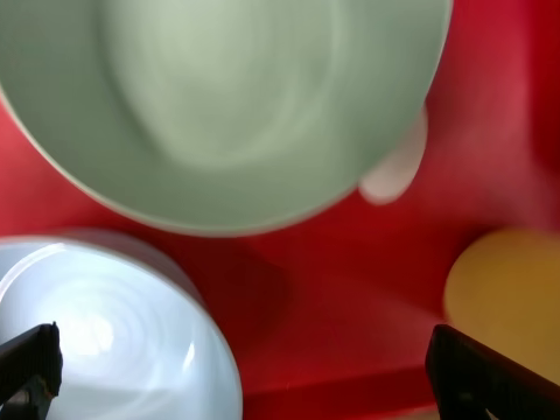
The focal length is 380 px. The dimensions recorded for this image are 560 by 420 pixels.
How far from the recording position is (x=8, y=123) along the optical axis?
13.1 cm

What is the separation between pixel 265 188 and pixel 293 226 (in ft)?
0.124

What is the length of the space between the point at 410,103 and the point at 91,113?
0.103 metres

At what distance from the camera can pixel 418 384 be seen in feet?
0.611

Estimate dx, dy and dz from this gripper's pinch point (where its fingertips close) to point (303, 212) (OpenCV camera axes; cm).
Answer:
(1.6, -3.3, 1.3)

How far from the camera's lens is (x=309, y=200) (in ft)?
0.371

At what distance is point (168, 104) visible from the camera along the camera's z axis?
139 mm

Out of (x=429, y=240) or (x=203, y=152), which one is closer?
(x=203, y=152)

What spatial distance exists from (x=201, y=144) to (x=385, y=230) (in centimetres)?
8.8

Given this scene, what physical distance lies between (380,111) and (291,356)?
117 mm

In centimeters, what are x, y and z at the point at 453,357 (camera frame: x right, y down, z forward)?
(3.8, 3.3, 8.8)

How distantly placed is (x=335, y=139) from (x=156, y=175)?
66mm

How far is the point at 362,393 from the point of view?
183 millimetres

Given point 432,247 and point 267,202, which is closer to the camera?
point 267,202

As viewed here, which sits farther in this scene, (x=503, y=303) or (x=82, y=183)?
(x=503, y=303)

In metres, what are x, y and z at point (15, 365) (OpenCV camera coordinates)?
(-0.054, 0.032, 0.073)

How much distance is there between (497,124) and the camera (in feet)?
0.547

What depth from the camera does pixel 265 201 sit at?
0.120 metres

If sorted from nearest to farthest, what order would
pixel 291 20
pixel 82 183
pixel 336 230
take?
pixel 82 183
pixel 291 20
pixel 336 230

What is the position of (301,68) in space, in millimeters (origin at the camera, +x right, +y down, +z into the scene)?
(8, -54, 145)

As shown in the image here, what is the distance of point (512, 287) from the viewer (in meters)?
0.145

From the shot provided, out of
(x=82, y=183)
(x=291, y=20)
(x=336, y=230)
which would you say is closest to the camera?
(x=82, y=183)

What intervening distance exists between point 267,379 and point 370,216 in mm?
91

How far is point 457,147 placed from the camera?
16.6cm

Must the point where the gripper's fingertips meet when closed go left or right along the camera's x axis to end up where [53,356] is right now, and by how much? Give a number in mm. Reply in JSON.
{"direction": "left", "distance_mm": 46}

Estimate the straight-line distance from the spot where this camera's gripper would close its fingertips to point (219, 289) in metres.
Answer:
0.071

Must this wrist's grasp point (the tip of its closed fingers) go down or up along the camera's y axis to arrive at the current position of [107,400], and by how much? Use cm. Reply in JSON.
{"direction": "down", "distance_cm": 5.0}
